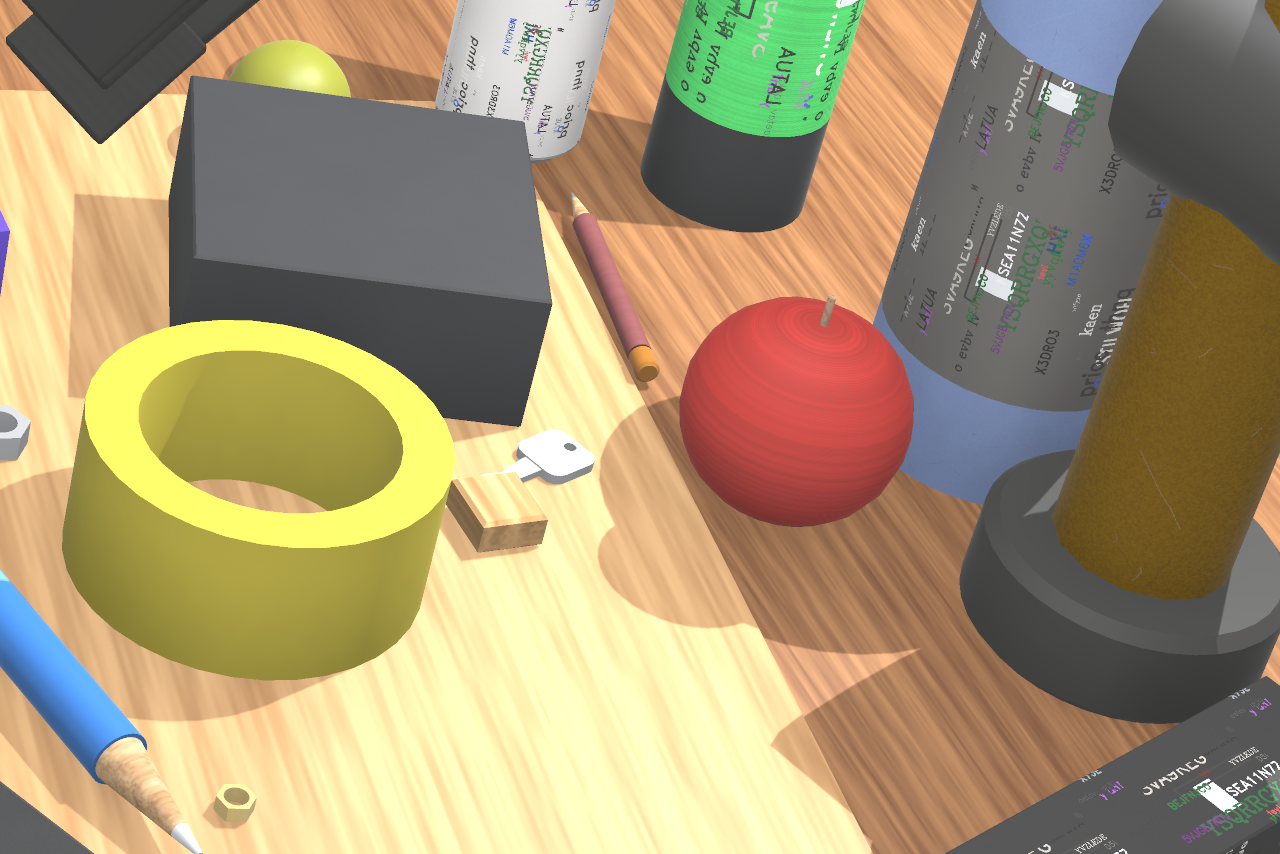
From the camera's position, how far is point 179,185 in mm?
1157

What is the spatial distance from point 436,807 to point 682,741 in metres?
0.083

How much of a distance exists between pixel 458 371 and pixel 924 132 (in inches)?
11.74

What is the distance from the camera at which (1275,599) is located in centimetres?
109.4

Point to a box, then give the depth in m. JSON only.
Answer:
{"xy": [366, 235], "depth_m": 1.112}

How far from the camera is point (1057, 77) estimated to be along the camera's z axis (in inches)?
42.36

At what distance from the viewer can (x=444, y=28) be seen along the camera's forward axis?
1.330 meters

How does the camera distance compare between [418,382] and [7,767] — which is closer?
[7,767]

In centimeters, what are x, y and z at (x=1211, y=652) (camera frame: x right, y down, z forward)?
(17.0, 6.7, 107.0)

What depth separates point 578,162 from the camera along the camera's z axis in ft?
4.183

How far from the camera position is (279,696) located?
1.004 metres

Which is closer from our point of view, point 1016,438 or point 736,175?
point 1016,438

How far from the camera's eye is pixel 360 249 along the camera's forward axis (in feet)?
3.624

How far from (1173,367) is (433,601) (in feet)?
0.740

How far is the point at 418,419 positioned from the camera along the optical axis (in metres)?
1.042

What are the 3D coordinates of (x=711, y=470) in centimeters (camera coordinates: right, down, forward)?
(2.2, 1.3, 109.9)

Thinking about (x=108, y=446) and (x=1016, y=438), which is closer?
(x=108, y=446)

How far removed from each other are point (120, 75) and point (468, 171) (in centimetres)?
55.5
